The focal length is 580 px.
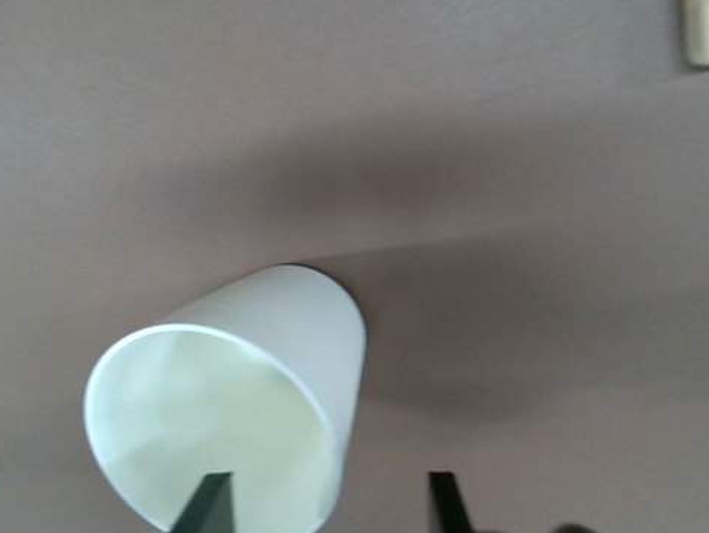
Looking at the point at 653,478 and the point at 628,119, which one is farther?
the point at 653,478

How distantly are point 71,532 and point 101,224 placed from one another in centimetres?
18.1

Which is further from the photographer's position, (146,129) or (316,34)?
(146,129)

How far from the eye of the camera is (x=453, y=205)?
20.7 cm

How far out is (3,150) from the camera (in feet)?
0.791

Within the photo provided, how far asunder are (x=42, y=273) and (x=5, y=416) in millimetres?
89

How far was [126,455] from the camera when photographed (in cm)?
17.9

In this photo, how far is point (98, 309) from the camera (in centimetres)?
25.6

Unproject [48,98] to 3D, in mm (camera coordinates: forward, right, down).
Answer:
(229, -121, -66)

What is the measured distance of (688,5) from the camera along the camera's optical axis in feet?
0.551

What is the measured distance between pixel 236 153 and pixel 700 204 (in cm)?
16.4

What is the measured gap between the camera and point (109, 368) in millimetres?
165

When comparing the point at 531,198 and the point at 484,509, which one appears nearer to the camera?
the point at 531,198

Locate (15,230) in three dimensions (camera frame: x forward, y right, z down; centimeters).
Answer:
(25.3, -14.8, -1.5)

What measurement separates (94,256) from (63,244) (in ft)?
0.049

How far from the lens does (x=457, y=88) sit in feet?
0.638

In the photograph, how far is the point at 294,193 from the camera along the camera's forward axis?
8.62 inches

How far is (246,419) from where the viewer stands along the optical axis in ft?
0.719

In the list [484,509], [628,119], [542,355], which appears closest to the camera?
[628,119]

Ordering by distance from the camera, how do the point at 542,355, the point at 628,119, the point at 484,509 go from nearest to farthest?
the point at 628,119 → the point at 542,355 → the point at 484,509

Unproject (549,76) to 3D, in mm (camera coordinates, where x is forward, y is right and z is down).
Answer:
(187, 63, -62)

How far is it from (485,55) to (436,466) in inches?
6.47

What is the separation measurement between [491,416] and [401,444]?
1.62 inches
